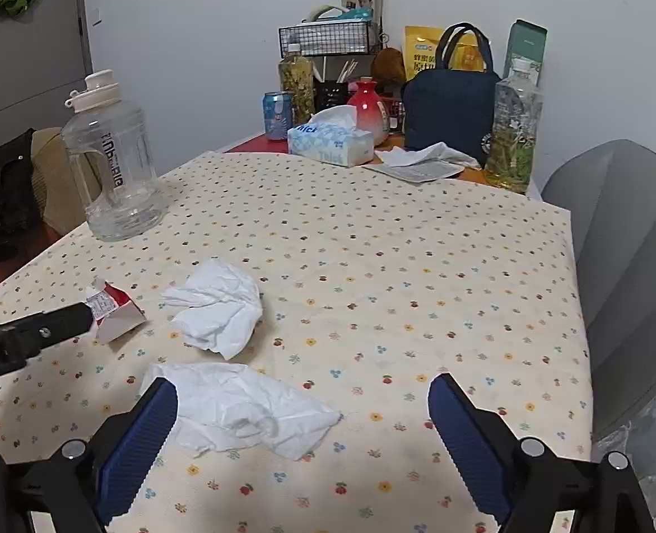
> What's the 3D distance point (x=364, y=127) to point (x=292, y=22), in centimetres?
about 60.0 centimeters
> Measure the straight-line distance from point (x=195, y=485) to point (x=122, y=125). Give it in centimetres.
about 39.5 centimeters
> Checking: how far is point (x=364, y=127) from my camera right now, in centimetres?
about 60.4 centimeters
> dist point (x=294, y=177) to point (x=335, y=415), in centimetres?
about 42.3 centimeters
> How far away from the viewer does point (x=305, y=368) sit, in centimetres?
about 24.6 centimeters
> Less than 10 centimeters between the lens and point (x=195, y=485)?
nope
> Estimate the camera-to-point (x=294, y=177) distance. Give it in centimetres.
about 54.8 centimeters
